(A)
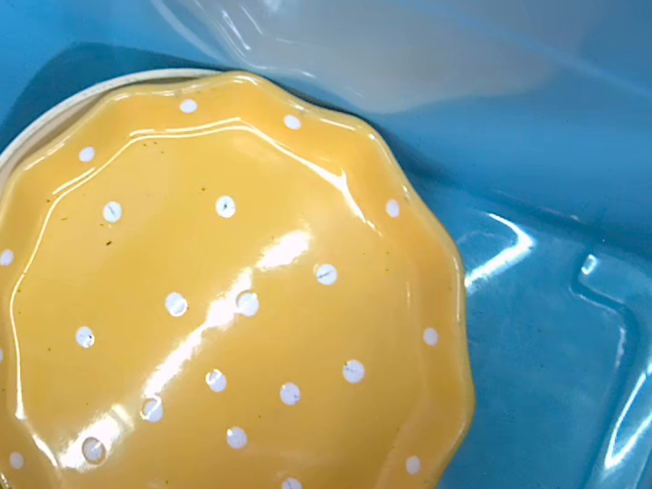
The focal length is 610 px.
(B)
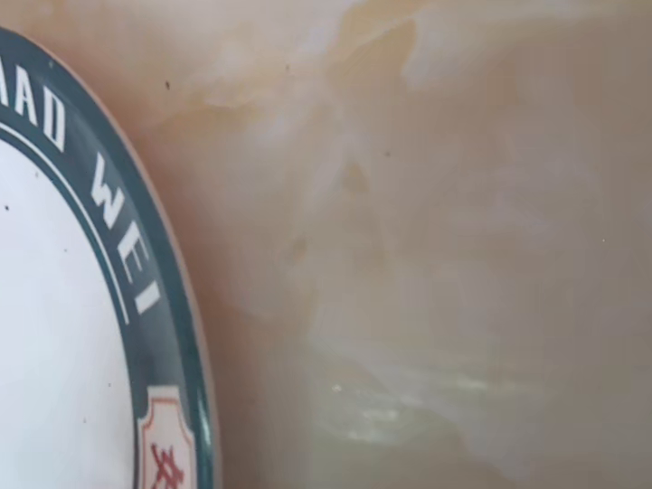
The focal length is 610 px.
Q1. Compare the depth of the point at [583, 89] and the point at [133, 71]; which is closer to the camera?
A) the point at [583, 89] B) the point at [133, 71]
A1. A

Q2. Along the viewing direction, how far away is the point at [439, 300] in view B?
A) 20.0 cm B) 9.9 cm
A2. B

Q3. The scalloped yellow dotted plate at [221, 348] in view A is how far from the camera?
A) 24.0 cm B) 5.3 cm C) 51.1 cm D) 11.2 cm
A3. A

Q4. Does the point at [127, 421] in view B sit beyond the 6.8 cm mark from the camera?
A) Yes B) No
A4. A

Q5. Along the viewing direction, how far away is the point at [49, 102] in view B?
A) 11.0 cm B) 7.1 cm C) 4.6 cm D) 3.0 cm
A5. A

